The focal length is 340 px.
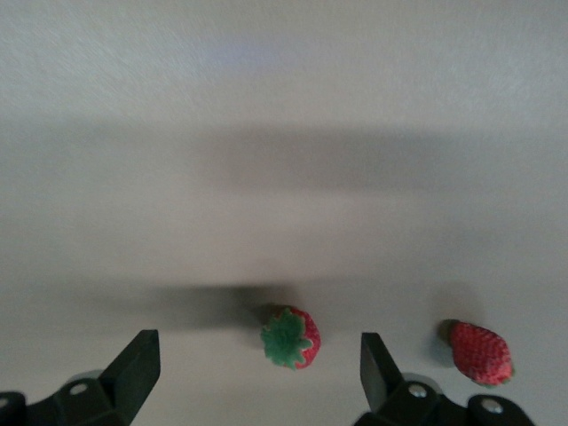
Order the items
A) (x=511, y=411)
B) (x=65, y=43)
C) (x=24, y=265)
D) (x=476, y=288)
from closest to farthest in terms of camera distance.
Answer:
1. (x=511, y=411)
2. (x=65, y=43)
3. (x=24, y=265)
4. (x=476, y=288)

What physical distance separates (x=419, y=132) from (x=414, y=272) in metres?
0.080

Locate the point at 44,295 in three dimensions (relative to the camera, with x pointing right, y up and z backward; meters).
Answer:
(-0.129, -0.044, -0.182)

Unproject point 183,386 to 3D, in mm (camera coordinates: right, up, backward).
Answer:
(-63, -105, -208)

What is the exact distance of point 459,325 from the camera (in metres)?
0.208

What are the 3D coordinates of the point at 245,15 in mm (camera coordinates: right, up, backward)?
(-18, 88, -152)

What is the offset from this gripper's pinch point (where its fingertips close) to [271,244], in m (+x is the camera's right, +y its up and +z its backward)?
(0.003, 0.043, -0.022)

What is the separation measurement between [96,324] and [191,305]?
0.054 m

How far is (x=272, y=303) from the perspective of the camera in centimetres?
19.7

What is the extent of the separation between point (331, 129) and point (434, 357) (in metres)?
0.161

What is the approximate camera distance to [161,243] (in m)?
0.180

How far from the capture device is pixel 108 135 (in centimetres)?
16.1

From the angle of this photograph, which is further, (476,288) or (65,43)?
(476,288)

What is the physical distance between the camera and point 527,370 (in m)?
0.230

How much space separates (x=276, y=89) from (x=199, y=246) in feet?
0.292

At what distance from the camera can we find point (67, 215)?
0.171 meters

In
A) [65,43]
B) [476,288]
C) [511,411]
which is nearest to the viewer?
[511,411]

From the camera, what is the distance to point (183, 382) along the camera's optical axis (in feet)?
0.679

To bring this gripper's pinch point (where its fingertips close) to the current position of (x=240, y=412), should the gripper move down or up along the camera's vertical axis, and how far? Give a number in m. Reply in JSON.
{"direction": "down", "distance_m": 0.067}

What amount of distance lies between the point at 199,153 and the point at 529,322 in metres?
0.227

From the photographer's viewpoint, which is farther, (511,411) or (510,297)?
(510,297)

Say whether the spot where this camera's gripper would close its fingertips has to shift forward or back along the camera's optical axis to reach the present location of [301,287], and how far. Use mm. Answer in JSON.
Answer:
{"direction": "forward", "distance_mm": 32}

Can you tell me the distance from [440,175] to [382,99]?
52 millimetres

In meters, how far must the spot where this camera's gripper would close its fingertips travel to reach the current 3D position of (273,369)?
0.059

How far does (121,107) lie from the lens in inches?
6.23

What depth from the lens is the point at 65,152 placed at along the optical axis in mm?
162
